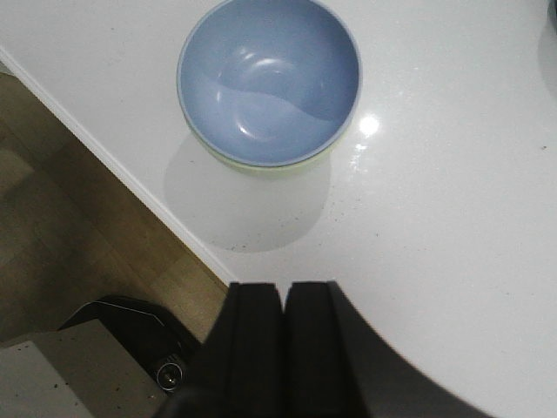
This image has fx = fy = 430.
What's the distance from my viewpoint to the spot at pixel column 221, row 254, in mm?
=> 342mm
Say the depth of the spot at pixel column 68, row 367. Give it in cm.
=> 67.7cm
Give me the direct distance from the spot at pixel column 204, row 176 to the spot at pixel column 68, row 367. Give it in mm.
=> 495mm
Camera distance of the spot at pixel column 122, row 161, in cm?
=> 37.2cm
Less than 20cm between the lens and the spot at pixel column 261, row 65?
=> no
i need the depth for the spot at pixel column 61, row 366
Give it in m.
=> 0.667m
